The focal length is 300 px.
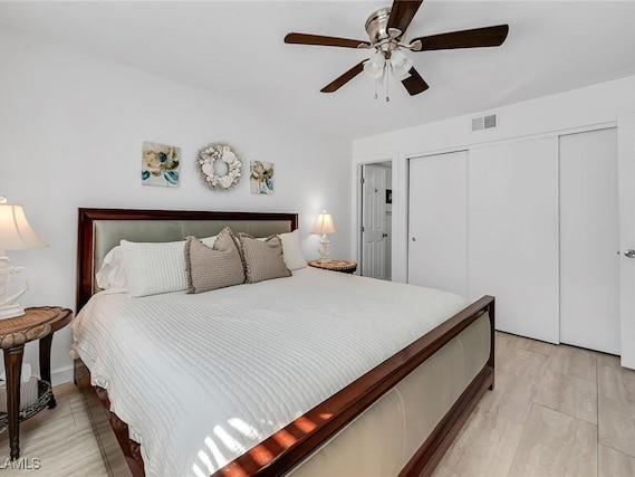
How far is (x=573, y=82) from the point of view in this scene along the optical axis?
2.57m

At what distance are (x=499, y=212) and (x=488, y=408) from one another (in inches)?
80.8

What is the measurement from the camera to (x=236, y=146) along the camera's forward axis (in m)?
3.07

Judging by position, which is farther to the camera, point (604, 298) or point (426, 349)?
point (604, 298)

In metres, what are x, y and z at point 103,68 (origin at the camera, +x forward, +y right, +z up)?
(2.27, -1.60, 1.26)

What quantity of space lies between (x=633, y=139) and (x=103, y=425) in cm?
400

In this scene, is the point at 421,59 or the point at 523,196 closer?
the point at 421,59

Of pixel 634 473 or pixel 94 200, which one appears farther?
pixel 94 200

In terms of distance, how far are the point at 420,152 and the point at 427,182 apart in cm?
38

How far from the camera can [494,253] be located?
323 cm

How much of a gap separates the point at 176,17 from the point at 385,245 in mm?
4059

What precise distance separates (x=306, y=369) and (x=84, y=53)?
2.68 meters

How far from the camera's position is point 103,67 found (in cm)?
227

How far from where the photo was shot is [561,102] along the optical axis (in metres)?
2.76

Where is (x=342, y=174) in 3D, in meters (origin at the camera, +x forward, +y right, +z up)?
(4.34, 0.35, 0.91)

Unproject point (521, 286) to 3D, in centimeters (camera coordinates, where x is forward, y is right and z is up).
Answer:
(307, 208, -49)

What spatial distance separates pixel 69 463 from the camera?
4.84 ft

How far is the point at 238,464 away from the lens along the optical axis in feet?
2.12

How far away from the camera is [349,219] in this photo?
14.8 ft

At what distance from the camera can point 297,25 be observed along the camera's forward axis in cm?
188

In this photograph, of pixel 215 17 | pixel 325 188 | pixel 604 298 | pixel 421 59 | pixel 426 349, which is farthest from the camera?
pixel 325 188

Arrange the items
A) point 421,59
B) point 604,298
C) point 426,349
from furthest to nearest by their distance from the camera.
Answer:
point 604,298, point 421,59, point 426,349

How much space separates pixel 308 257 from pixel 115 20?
279 centimetres
